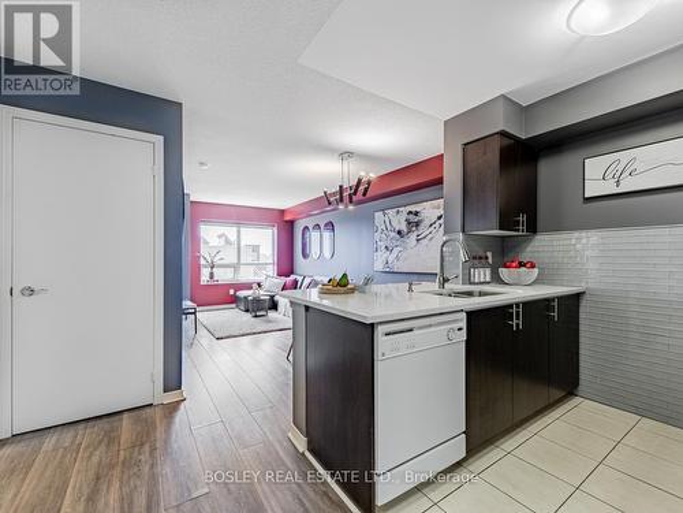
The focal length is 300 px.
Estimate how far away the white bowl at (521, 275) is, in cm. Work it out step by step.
Edge pixels: (499, 276), (537, 276)
True span ≈ 33.8 cm
Apparent span = 537 - 499 = 38 px
Depth = focal length · true span / apparent span = 300 · 33.8 / 38 = 266.8 cm
